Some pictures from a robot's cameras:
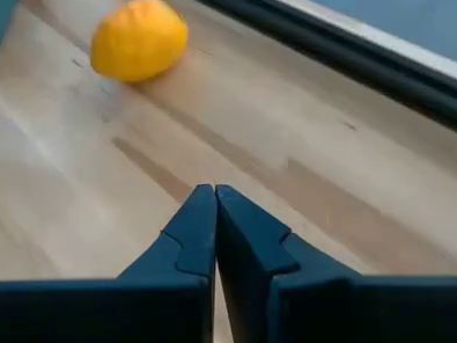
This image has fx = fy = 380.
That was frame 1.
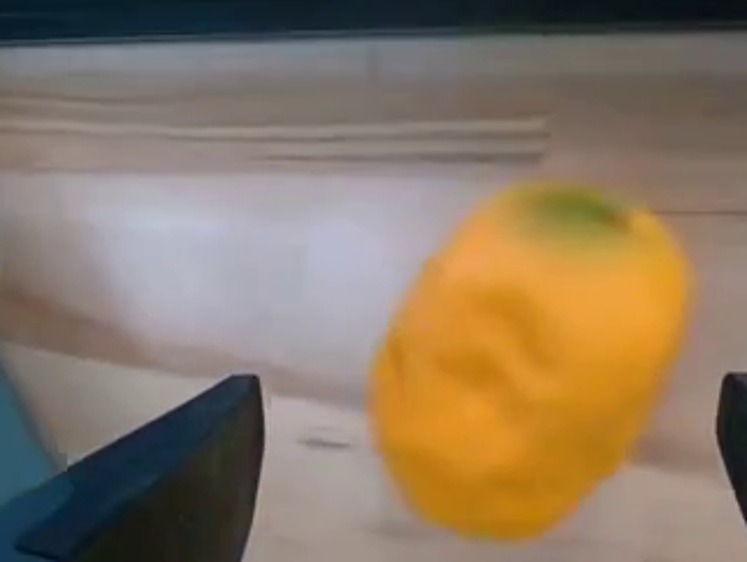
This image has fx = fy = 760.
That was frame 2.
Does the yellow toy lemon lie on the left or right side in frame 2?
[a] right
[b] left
a
